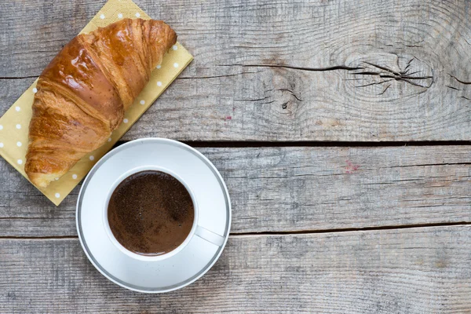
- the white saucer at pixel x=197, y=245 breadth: 142 mm
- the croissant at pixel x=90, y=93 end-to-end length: 172 mm
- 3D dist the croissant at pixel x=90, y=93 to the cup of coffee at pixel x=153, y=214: 124 mm
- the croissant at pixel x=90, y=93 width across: 81 mm
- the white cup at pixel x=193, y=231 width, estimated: 83 mm
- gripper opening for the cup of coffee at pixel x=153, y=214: 87 mm
